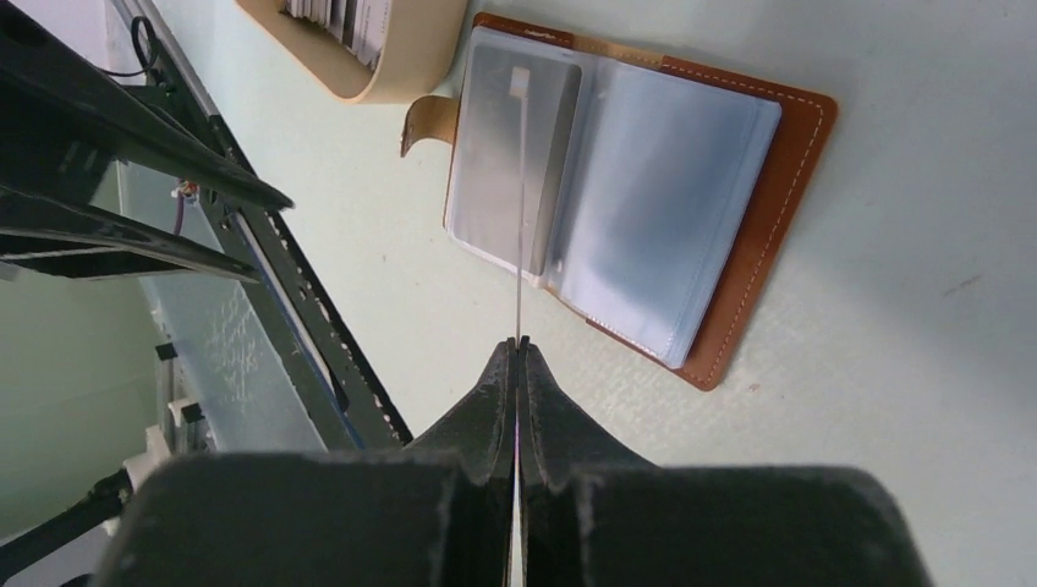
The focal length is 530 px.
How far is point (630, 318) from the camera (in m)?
0.20
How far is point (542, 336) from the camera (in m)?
0.25
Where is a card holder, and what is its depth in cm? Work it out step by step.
Location: (657, 287)
Edge pixels: (590, 320), (658, 54)
Size in pixels = √((658 − 590)² + (320 − 54)²) = 275 px
Physical size ≈ 10.1 cm
Distance from the camera = focal length × physical size / size in pixels = 530 × 10.1 / 275 = 19.5 cm
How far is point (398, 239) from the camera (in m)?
0.32
